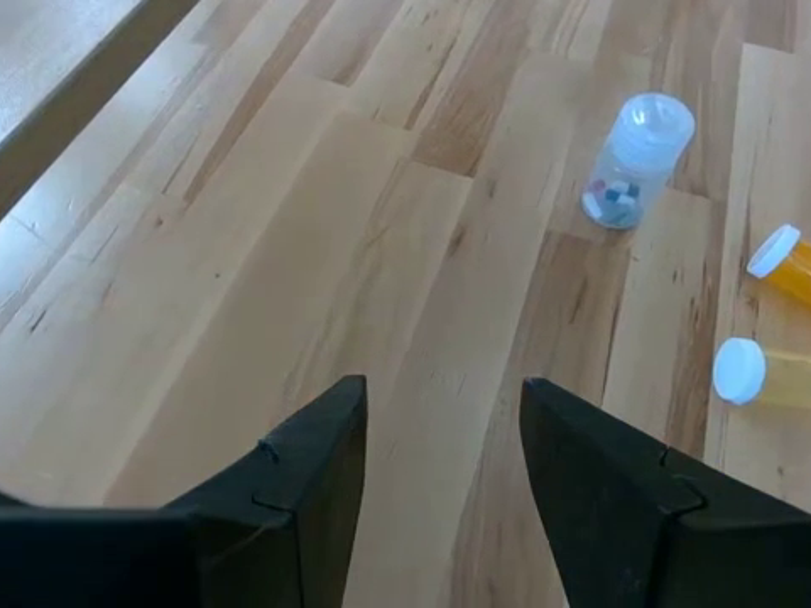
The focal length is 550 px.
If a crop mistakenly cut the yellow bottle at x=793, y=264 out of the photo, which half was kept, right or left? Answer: left
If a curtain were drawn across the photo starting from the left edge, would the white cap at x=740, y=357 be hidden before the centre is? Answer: no
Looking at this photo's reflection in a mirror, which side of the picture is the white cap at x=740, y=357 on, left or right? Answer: left
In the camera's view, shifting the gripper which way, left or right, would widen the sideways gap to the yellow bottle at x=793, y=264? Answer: left
